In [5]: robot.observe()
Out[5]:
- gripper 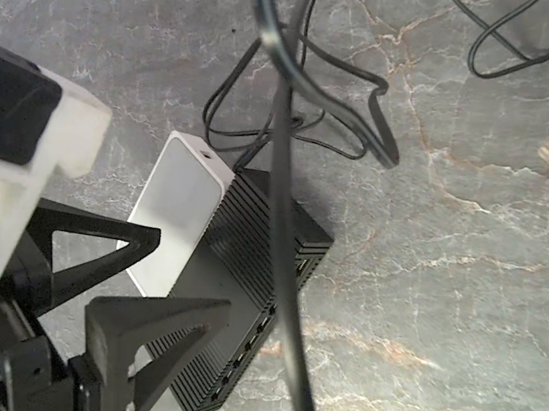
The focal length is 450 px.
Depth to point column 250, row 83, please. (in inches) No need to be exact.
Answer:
12
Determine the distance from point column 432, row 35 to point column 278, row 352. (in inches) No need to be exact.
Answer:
8
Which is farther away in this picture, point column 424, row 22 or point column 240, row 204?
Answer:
point column 240, row 204
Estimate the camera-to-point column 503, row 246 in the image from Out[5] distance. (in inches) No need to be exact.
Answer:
8
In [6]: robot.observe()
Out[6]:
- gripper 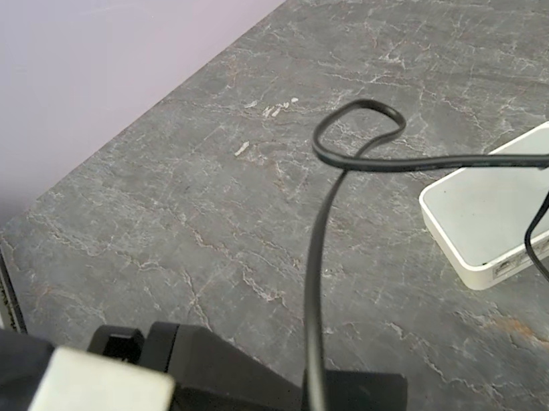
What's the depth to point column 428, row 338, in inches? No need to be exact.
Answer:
10
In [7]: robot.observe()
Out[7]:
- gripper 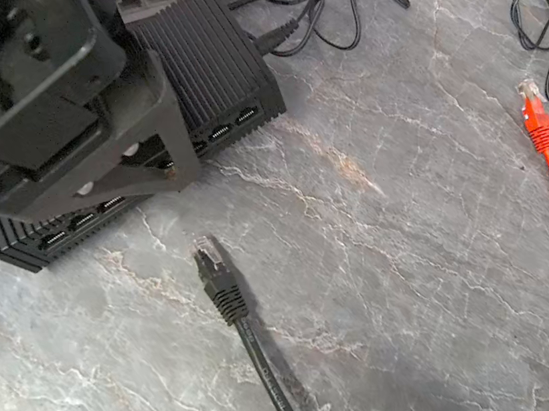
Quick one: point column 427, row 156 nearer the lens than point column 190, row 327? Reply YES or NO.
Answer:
NO.
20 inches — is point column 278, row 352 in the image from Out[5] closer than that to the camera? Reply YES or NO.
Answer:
YES.
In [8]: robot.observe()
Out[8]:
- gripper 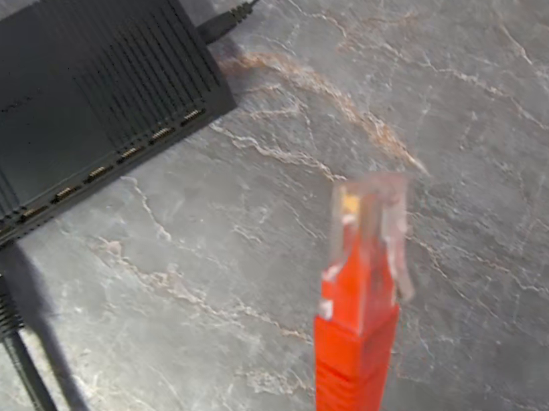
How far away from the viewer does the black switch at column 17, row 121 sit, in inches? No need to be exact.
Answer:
7
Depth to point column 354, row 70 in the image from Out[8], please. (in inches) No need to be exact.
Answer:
9
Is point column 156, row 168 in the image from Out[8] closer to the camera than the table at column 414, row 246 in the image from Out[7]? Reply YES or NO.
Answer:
YES.
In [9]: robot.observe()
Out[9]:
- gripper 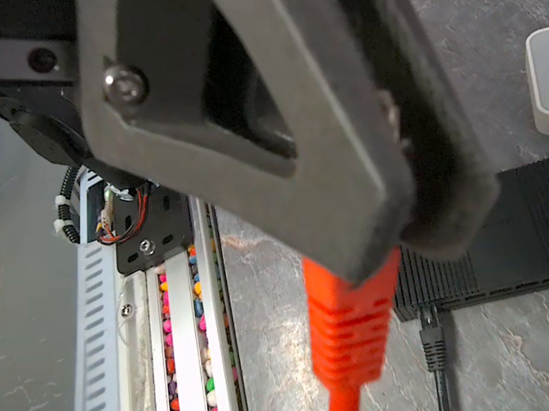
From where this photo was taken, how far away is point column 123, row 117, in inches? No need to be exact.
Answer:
4
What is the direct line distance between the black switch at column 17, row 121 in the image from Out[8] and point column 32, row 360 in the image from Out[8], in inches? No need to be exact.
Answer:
4
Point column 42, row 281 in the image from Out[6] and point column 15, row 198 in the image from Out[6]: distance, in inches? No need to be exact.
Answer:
7
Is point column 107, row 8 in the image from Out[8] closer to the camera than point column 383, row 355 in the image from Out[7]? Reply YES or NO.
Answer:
YES.
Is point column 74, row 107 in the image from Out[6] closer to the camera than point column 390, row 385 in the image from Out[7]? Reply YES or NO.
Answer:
NO.
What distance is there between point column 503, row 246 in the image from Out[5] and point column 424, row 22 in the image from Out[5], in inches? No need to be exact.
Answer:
5
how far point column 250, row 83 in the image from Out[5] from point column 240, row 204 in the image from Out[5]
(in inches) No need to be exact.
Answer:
3
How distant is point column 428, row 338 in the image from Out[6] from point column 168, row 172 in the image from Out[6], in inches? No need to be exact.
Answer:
12
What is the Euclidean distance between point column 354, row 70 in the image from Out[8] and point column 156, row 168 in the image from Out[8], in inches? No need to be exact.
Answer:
4
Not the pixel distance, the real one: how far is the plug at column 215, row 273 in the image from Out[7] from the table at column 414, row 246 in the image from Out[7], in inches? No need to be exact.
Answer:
4
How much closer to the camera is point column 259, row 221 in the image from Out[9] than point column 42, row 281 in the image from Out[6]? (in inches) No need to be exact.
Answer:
14
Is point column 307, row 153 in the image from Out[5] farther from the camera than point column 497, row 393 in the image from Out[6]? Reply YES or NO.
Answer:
YES.
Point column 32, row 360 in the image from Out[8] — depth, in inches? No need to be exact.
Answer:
8
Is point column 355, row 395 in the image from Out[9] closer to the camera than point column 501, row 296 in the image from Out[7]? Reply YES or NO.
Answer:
YES.
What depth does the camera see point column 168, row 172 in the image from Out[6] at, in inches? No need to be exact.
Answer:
18
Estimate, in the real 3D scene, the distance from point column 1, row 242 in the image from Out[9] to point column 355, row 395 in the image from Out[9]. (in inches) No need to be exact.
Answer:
20
